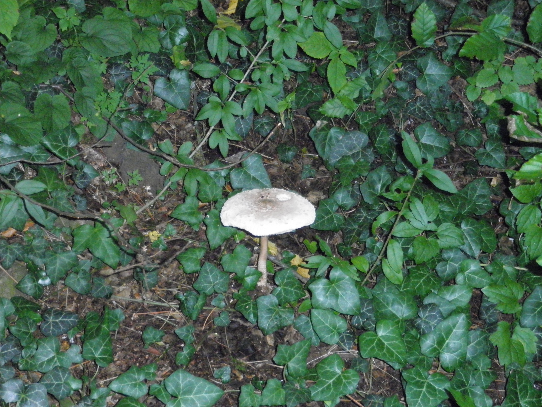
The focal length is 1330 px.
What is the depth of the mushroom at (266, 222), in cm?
183.7
